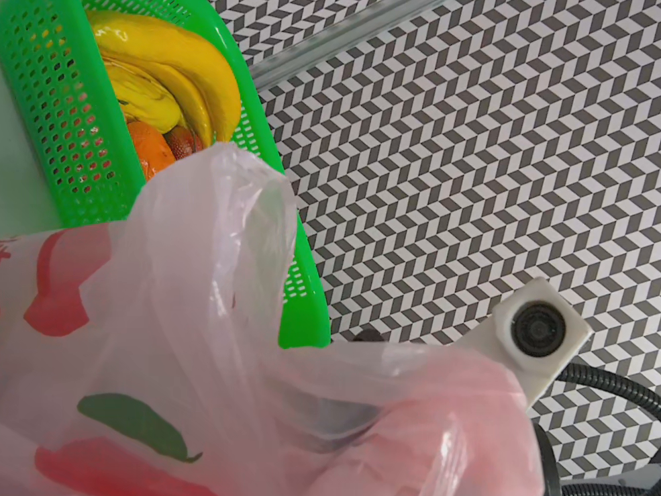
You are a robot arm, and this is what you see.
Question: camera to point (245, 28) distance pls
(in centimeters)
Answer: 71.7 centimeters

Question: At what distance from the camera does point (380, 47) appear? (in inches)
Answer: 30.7 inches

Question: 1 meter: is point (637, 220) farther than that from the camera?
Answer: no

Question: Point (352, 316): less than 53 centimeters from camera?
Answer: no

